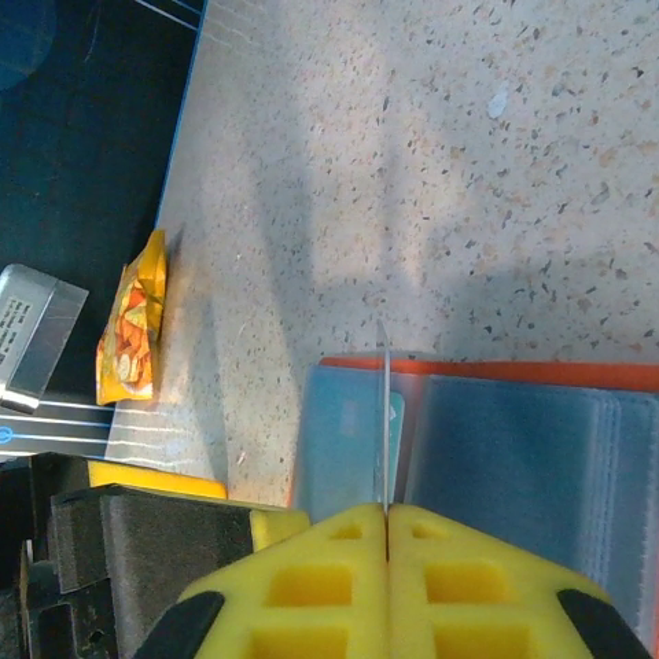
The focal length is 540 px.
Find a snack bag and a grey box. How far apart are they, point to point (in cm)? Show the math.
Snack bag: pixel (129, 335), depth ≈ 40.4 cm
Grey box: pixel (18, 330), depth ≈ 16.3 cm
Difference across the image ≈ 7.9 cm
Depth difference = 40.4 - 16.3 = 24.1 cm
Total distance = √(difference across the image² + depth difference²) = √(7.9² + 24.1²) = 25.4 cm
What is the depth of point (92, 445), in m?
0.577
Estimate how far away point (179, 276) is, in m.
0.415
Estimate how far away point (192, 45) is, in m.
0.581
